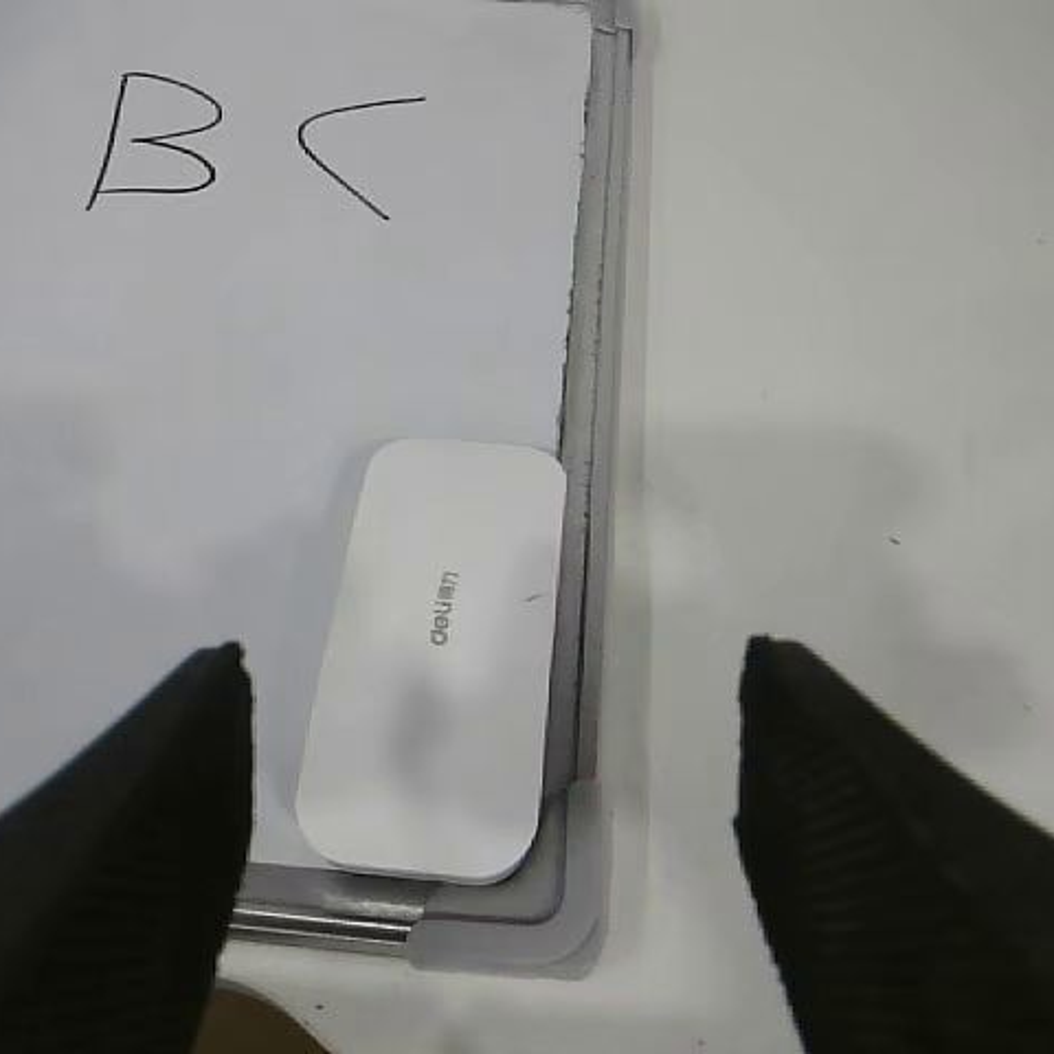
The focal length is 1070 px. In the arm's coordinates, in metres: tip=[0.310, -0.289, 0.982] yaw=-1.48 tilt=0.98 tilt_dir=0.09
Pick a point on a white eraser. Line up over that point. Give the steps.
White eraser: pixel (424, 741)
Spot straight below the gripper: (473, 958)
Gap right in the image ≈ -0.013 m
Gap up in the image ≈ 0.047 m
Image right, in the arm's axes = (cos(yaw), sin(yaw)) = (cos(-1.48), sin(-1.48)) = (0.091, -0.996)
Image up, in the arm's axes = (-sin(yaw), cos(yaw)) = (0.996, 0.091)
Move = gap right × image right + gap up × image up = -0.013 × (0.091, -0.996) + 0.047 × (0.996, 0.091) = (0.046, 0.017) m
New position = tip + move = (0.310, -0.289) + (0.046, 0.017) = (0.356, -0.272) m
Length of the move = √(0.046² + 0.017²) = 0.049 m
Lined up to begin with (within 0.02 m)? 0.049 ≥ 0.02, so no
